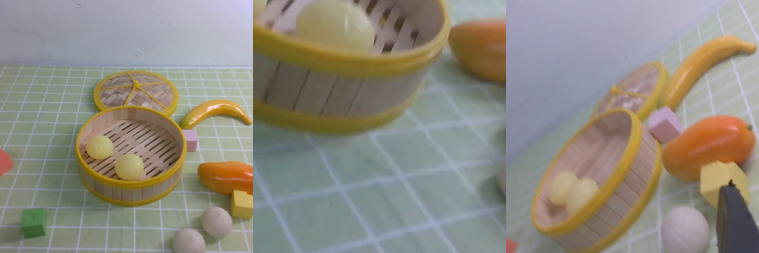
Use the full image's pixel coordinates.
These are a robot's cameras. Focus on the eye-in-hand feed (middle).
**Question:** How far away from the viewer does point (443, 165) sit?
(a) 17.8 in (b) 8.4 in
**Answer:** a

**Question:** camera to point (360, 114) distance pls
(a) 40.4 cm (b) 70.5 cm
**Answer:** a

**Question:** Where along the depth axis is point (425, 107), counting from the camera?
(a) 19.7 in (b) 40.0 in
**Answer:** a

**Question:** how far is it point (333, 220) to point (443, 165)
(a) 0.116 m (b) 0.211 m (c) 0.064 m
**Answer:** a

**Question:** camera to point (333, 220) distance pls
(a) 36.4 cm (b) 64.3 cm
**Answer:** a

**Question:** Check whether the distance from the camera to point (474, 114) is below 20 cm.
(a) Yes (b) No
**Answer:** b

